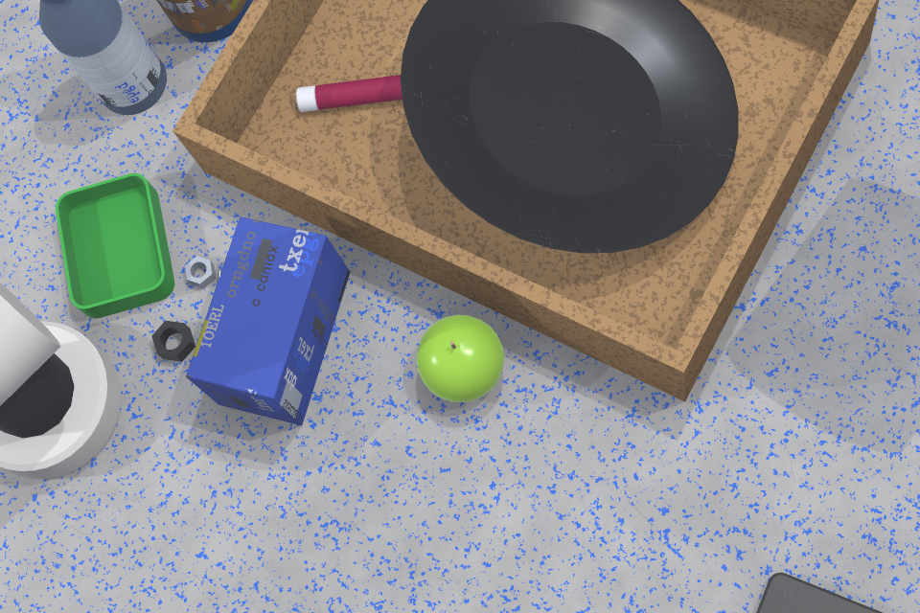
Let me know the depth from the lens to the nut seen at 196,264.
Close to 1127 mm.
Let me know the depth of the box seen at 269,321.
Close to 1028 mm.
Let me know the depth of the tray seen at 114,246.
Close to 1145 mm.
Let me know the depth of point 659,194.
Close to 1072 mm.
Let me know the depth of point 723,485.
Close to 1026 mm.
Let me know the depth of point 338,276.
Close to 1088 mm.
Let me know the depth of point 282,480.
1073 mm, roughly.
